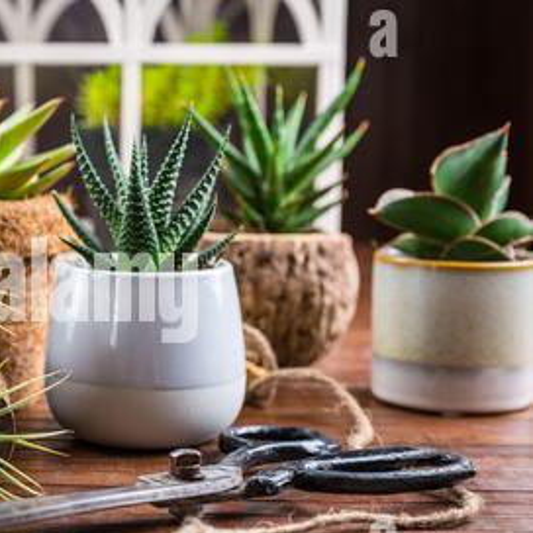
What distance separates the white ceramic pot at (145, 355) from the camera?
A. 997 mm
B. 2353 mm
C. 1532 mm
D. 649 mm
D
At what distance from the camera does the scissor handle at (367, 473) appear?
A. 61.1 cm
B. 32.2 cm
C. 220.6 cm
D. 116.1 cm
A
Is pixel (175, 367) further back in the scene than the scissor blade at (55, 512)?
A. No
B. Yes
B
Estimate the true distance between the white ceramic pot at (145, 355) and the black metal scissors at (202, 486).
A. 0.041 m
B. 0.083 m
B
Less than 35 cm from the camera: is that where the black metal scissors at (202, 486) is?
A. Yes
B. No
B
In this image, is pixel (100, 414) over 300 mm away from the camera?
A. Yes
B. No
A
